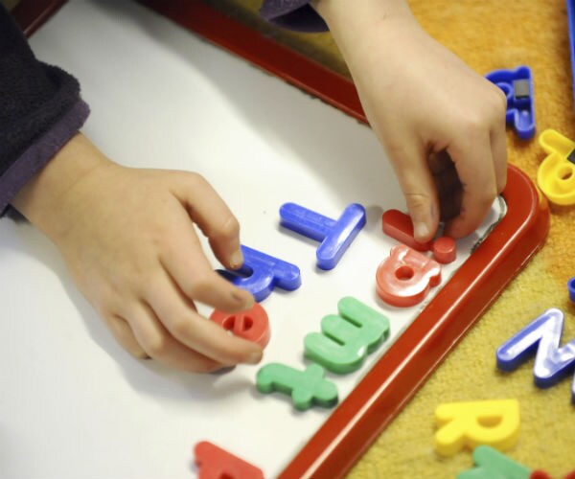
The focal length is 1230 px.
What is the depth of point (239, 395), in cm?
47.1
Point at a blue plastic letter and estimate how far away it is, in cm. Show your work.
Position in the image: (325, 230)
Endpoints: (280, 216), (355, 237)
Span in the image = √((355 - 280)² + (237 - 216)²) = 78 px
True span ≈ 3.2 cm
Depth = focal length × true span / span in the image = 1230 × 3.2 / 78 = 50.5 cm
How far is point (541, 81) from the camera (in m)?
0.563
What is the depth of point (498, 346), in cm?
47.9
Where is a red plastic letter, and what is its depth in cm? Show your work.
Position in the image: (406, 277)
Endpoints: (378, 291), (436, 262)
Span in the image = √((436 - 378)² + (291 - 262)²) = 65 px
True span ≈ 2.6 cm
Depth = focal length × true span / span in the image = 1230 × 2.6 / 65 = 49.2 cm
